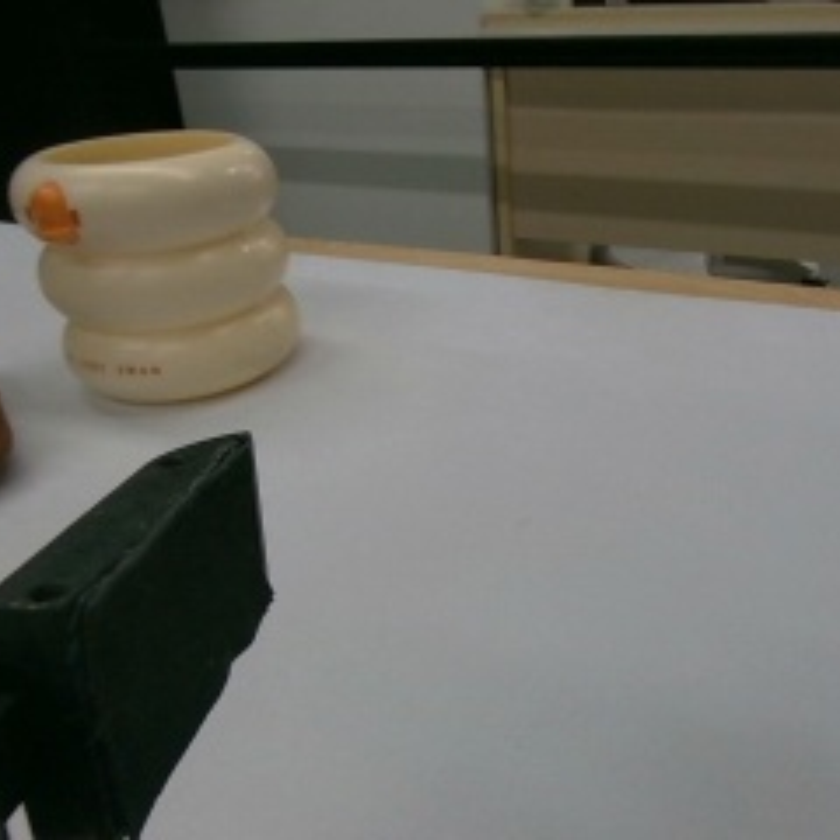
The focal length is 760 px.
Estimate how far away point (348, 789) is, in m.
0.17
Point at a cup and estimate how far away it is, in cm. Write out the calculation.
Pixel: (162, 264)
Edges: (41, 284), (283, 248)
Size in pixels = √((283 − 41)² + (284 − 248)²) = 245 px
Real size ≈ 9.6 cm
Depth = focal length × real size ÷ size in pixels = 760 × 9.6 ÷ 245 = 29.8 cm
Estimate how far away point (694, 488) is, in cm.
26.0
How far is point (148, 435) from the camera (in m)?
0.30
